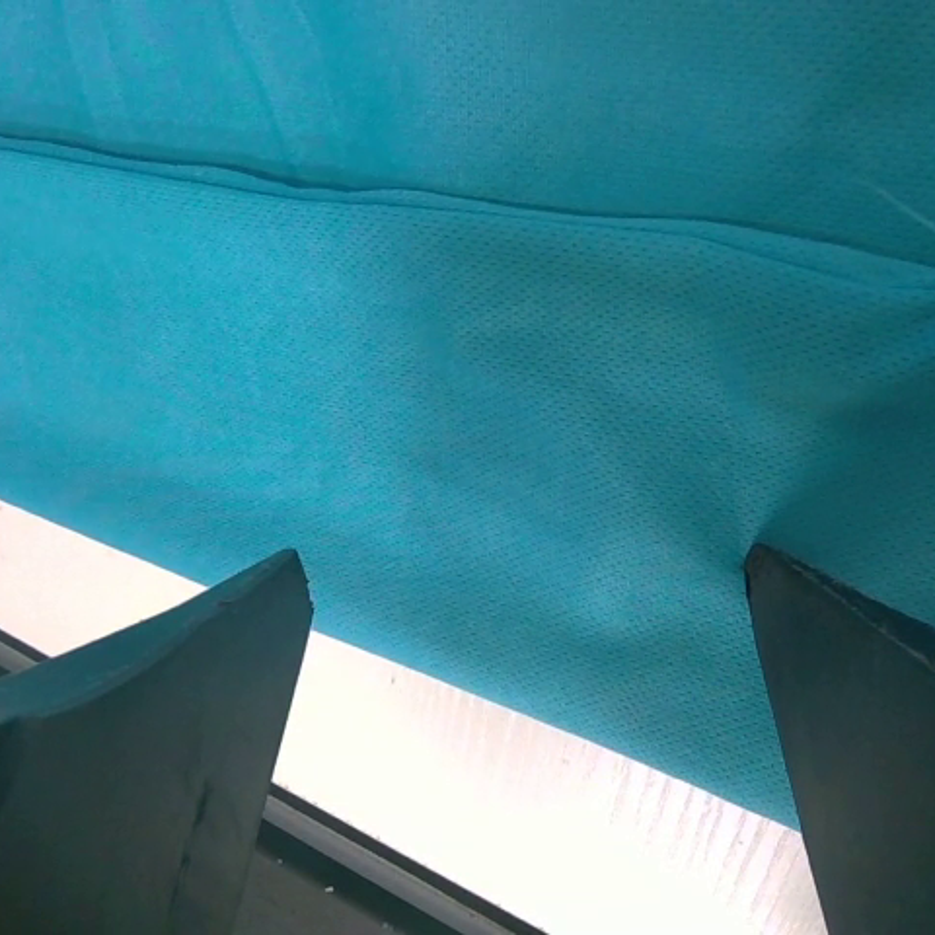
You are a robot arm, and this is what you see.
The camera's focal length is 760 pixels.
**How far forward until the jaws are level with the cloth at [497, 351]? (in inches) Reply in plain English.**
Roughly 1.4 in ahead of the tips.

**For alignment with the cloth at [497, 351], what lateral step should the arm take? (in inches) Reply in plain English.**
That's 0.3 in left.

